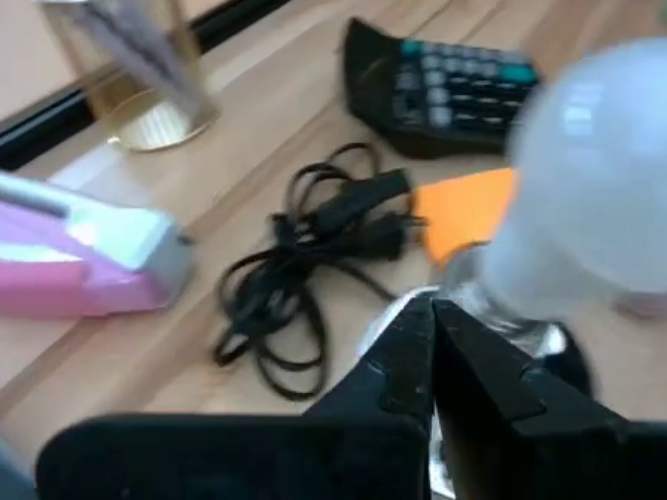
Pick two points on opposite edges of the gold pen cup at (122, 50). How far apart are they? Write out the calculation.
Actual size ≈ 7.2 cm
Opposite edges: (73, 68), (188, 27)
Size in the image = √((188 − 73)² + (68 − 27)²) = 122 px
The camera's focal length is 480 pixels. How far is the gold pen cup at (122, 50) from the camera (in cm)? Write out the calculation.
Distance = focal length × actual size ÷ size in the image = 480 × 7.2 ÷ 122 = 28.3 cm
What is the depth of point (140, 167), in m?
0.31
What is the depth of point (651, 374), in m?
0.20
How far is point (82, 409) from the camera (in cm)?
20.2
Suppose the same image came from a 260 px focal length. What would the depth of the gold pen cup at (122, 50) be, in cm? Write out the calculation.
Distance = focal length × actual size ÷ size in the image = 260 × 7.2 ÷ 122 = 15.3 cm
